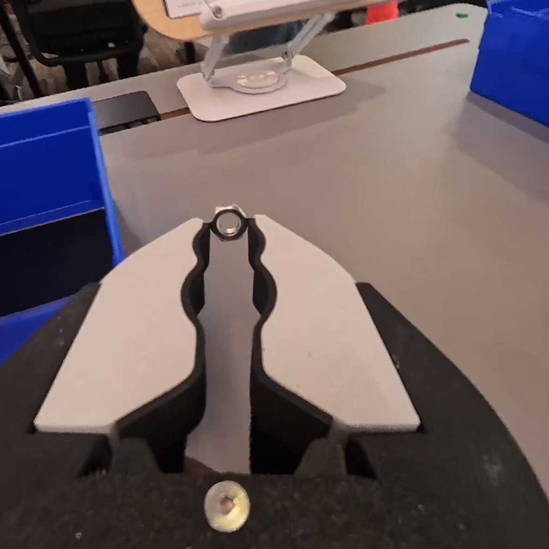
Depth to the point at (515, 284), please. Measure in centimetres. Approx. 31 centimetres.
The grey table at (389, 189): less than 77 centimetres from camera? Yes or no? Yes.
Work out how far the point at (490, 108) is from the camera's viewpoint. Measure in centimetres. Approx. 48 centimetres.
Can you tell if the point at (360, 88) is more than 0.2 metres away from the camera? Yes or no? Yes.
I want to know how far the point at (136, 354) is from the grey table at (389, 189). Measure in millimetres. Approx. 353 millimetres.
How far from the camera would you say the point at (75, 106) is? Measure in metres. Approx. 0.30 metres.
